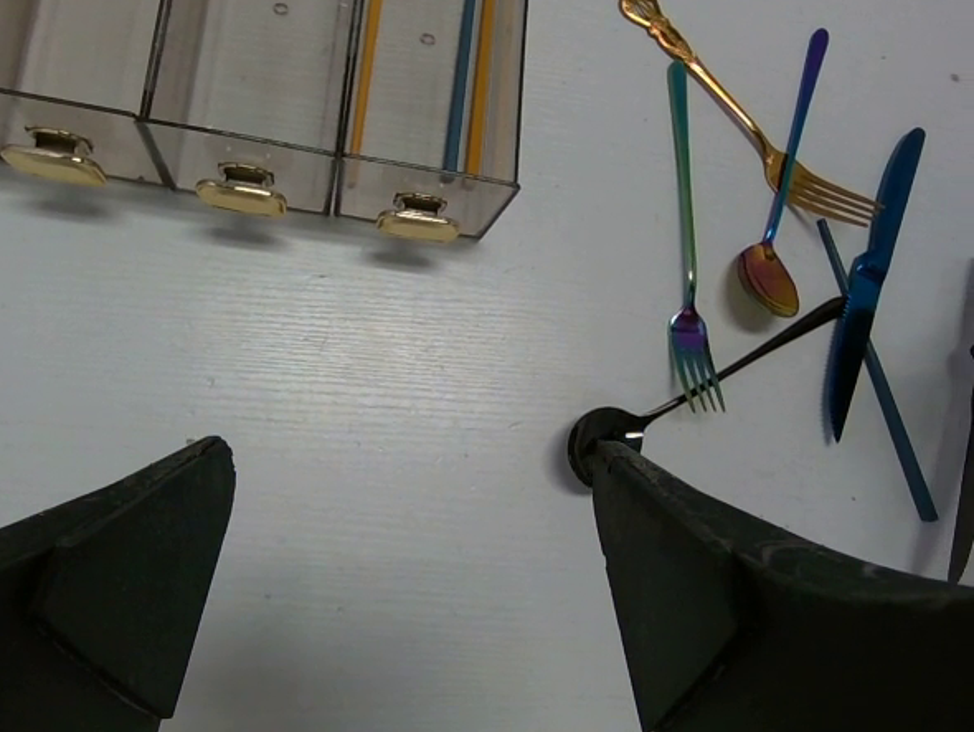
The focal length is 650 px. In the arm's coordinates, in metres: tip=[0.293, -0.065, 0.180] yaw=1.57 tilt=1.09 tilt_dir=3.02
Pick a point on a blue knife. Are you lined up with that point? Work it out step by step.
Blue knife: pixel (869, 271)
Going straight down, the gripper lands at: (344, 480)
Gap right in the picture ≈ 0.308 m
Gap up in the picture ≈ 0.126 m
Picture right, in the arm's axes = (cos(yaw), sin(yaw)) = (cos(1.57), sin(1.57)) = (0.001, 1.000)
Picture up, in the arm's axes = (-sin(yaw), cos(yaw)) = (-1.000, 0.001)
Move = gap right * picture right + gap up * picture up = 0.308 * (0.001, 1.000) + 0.126 * (-1.000, 0.001) = (-0.126, 0.308) m
New position = tip + move = (0.293, -0.065) + (-0.126, 0.308) = (0.167, 0.243) m
Distance to move = sqrt((-0.126)^2 + 0.308^2) = 0.333 m
Lined up (within 0.02 m)? 0.333 >= 0.02, so no
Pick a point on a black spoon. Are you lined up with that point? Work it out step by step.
Black spoon: pixel (605, 423)
Going straight down, the gripper lands at: (344, 480)
Gap right in the picture ≈ 0.129 m
Gap up in the picture ≈ 0.029 m
Picture right, in the arm's axes = (cos(yaw), sin(yaw)) = (cos(1.57), sin(1.57)) = (0.001, 1.000)
Picture up, in the arm's axes = (-sin(yaw), cos(yaw)) = (-1.000, 0.001)
Move = gap right * picture right + gap up * picture up = 0.129 * (0.001, 1.000) + 0.029 * (-1.000, 0.001) = (-0.029, 0.129) m
New position = tip + move = (0.293, -0.065) + (-0.029, 0.129) = (0.264, 0.064) m
Distance to move = sqrt((-0.029)^2 + 0.129^2) = 0.132 m
Lined up (within 0.02 m)? 0.132 >= 0.02, so no
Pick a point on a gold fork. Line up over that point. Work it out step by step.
Gold fork: pixel (814, 194)
Going straight down, the gripper lands at: (344, 480)
Gap right in the picture ≈ 0.277 m
Gap up in the picture ≈ 0.173 m
Picture right, in the arm's axes = (cos(yaw), sin(yaw)) = (cos(1.57), sin(1.57)) = (0.001, 1.000)
Picture up, in the arm's axes = (-sin(yaw), cos(yaw)) = (-1.000, 0.001)
Move = gap right * picture right + gap up * picture up = 0.277 * (0.001, 1.000) + 0.173 * (-1.000, 0.001) = (-0.173, 0.277) m
New position = tip + move = (0.293, -0.065) + (-0.173, 0.277) = (0.120, 0.212) m
Distance to move = sqrt((-0.173)^2 + 0.277^2) = 0.327 m
Lined up to begin with (within 0.02 m)? 0.327 >= 0.02, so no
